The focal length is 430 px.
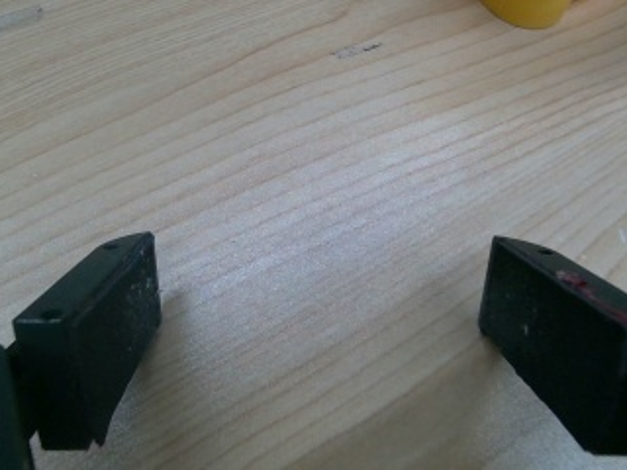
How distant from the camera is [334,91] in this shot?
0.140 meters

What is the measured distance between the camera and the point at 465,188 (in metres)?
0.126

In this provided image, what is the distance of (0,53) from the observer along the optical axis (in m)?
0.138

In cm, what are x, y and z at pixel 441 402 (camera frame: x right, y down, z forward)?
(2.9, 3.8, 9.8)

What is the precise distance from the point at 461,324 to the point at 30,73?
0.503 ft

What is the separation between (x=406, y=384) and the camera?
0.324 ft

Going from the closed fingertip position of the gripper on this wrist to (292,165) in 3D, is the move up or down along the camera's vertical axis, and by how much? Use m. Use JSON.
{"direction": "up", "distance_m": 0.028}

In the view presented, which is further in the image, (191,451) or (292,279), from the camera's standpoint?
(292,279)

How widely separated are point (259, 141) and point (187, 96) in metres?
0.030

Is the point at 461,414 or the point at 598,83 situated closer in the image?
the point at 461,414

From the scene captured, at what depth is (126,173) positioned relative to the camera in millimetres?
119

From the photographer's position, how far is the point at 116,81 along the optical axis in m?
0.135

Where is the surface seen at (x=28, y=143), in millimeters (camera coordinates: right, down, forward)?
(-85, -27, 121)

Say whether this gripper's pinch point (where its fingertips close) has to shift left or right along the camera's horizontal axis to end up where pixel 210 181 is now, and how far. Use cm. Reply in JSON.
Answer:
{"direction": "left", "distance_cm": 3.0}

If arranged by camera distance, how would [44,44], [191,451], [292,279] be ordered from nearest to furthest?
1. [191,451]
2. [292,279]
3. [44,44]

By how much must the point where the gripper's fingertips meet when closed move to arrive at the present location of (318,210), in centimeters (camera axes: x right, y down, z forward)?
(0.1, -1.4, 0.4)

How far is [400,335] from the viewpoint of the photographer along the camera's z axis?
4.09 inches

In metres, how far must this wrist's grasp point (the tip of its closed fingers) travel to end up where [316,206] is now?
0.016

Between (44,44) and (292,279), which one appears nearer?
(292,279)

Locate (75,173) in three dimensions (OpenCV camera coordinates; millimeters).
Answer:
(-69, -18, 117)

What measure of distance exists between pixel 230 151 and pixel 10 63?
85 mm

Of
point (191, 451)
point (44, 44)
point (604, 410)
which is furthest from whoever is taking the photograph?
point (44, 44)

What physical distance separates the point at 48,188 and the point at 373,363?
9.9cm

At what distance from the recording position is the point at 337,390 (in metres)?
0.097

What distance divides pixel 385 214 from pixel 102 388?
0.269 feet

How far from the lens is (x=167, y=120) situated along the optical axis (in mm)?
129

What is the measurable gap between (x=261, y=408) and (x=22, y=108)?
117mm
